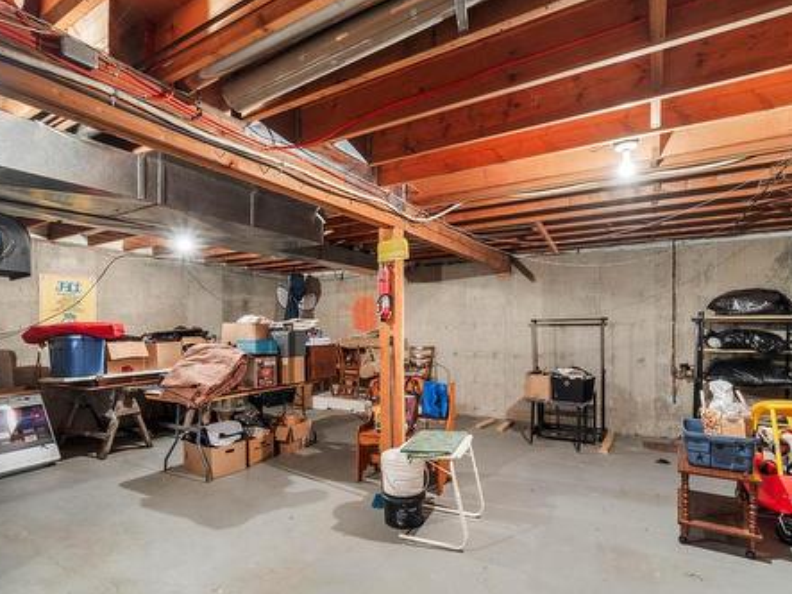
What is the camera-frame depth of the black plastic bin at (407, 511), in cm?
299.0
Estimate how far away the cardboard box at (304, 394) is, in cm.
558.2
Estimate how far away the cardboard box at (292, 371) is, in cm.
493.4
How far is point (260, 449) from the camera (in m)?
4.602
